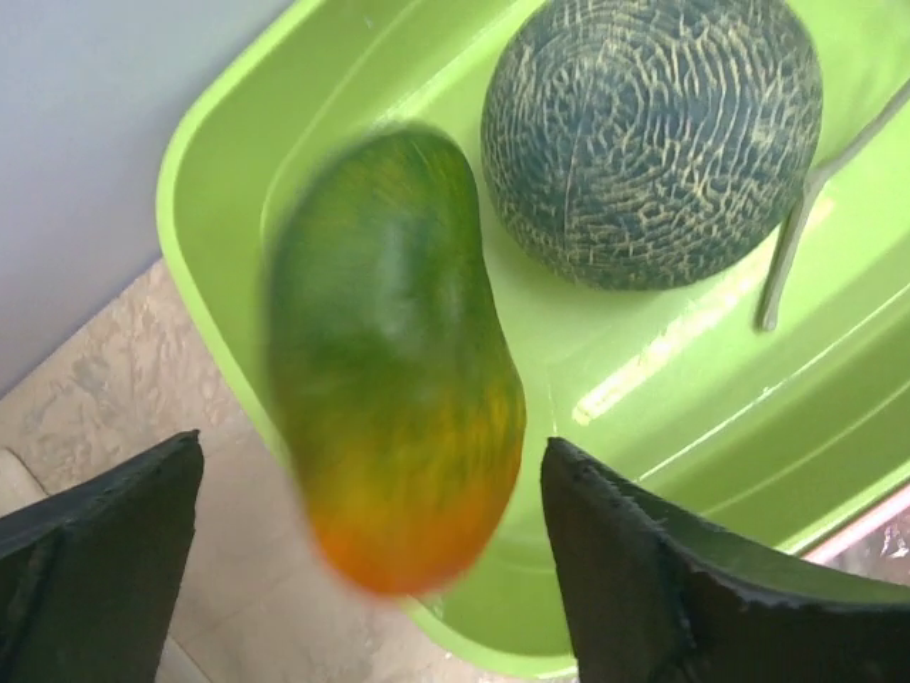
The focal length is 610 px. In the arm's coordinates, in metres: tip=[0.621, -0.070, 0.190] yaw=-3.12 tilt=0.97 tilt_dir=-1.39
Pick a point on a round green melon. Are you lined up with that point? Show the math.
Round green melon: pixel (649, 135)
Going straight down, the gripper lands at: (456, 429)
Error right in the image ≈ 0.075 m
Error up in the image ≈ 0.093 m
Image right, in the arm's axes = (cos(yaw), sin(yaw)) = (cos(-3.12), sin(-3.12)) = (-1.000, -0.022)
Image up, in the arm's axes = (-sin(yaw), cos(yaw)) = (0.022, -1.000)
Move = error right × image right + error up × image up = 0.075 × (-1.000, -0.022) + 0.093 × (0.022, -1.000) = (-0.073, -0.095) m
Goal = tip + move = (0.621, -0.070) + (-0.073, -0.095) = (0.548, -0.165) m
Distance to move = √((-0.073)² + (-0.095)²) = 0.120 m
Lined up (within 0.02 m)? 0.120 ≥ 0.02, so no
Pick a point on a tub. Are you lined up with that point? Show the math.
Tub: pixel (221, 242)
Going straight down, the gripper lands at: (456, 429)
Error right in the image ≈ -0.099 m
Error up in the image ≈ 0.084 m
Image right, in the arm's axes = (cos(yaw), sin(yaw)) = (cos(-3.12), sin(-3.12)) = (-1.000, -0.022)
Image up, in the arm's axes = (-sin(yaw), cos(yaw)) = (0.022, -1.000)
Move = error right × image right + error up × image up = -0.099 × (-1.000, -0.022) + 0.084 × (0.022, -1.000) = (0.101, -0.082) m
Goal = tip + move = (0.621, -0.070) + (0.101, -0.082) = (0.722, -0.152) m
Distance to move = √(0.101² + (-0.082)²) = 0.130 m
Lined up (within 0.02 m)? 0.130 ≥ 0.02, so no
